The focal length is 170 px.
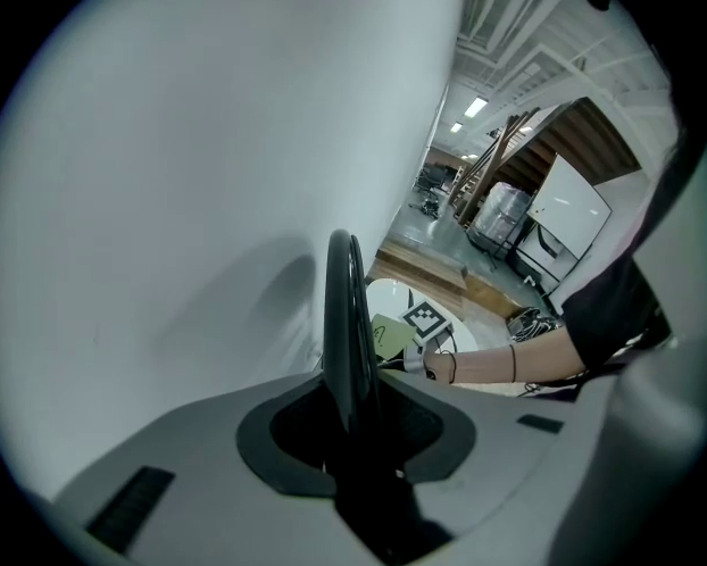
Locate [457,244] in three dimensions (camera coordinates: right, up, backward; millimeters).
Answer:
(1552, 572, -2312)

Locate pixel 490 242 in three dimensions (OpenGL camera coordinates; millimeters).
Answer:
(2177, 647, -2279)

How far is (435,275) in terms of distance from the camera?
1.71 m

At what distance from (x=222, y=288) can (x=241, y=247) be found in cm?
3.9

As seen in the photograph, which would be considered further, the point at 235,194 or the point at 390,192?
the point at 390,192

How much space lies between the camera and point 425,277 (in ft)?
5.77

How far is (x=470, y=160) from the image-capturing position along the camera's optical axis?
4.13 metres

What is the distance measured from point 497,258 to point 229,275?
11.125 ft

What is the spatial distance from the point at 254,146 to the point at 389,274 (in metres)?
1.65

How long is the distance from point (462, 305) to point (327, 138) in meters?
1.92

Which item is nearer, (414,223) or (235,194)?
(235,194)

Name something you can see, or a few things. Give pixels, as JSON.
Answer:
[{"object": "frame tube", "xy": [342, 323]}]

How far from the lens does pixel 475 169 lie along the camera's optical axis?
10.537 ft

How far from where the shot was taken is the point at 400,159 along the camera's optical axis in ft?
2.43

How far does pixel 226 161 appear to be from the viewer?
0.08m

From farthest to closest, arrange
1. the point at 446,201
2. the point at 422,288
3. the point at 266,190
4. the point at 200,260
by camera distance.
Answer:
1. the point at 446,201
2. the point at 422,288
3. the point at 266,190
4. the point at 200,260

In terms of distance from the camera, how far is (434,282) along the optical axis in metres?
1.75

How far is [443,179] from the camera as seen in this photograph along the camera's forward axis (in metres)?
4.60
